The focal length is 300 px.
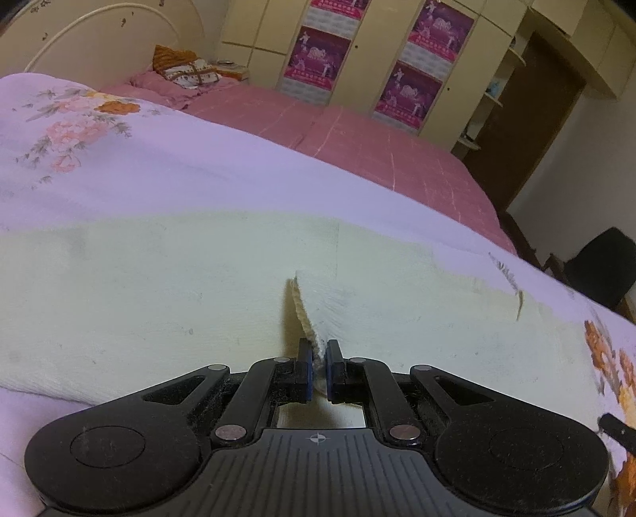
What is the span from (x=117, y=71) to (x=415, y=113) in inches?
82.24

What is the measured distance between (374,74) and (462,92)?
726 millimetres

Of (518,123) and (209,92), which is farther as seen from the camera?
(518,123)

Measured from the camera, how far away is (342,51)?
1751mm

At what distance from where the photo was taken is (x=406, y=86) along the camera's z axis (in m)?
1.897

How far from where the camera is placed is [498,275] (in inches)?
11.41

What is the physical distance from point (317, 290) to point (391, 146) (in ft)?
4.534

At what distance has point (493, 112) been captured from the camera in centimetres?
225.2

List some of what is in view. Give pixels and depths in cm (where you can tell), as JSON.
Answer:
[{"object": "dark chair", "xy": [600, 266]}, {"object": "pink quilted bed cover", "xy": [357, 135], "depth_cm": 129.6}, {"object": "lilac bedspread", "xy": [190, 170], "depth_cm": 21.6}, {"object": "patterned pillow", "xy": [186, 69], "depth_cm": 117.5}, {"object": "pale cream cloth", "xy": [167, 286], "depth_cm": 15.1}, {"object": "curved cream headboard", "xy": [103, 35]}]

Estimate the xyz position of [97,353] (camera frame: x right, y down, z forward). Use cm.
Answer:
(-10.8, 3.7, 11.2)

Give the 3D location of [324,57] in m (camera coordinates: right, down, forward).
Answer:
(0.039, -1.660, 1.793)

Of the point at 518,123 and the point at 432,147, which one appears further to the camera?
the point at 518,123

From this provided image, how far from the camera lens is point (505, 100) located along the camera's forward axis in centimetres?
213.1

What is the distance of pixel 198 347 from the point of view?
0.140 meters

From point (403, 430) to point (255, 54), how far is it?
2519mm

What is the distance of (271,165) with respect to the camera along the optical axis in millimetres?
263

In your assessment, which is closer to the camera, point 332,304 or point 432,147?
point 332,304

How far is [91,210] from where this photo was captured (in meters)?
0.156
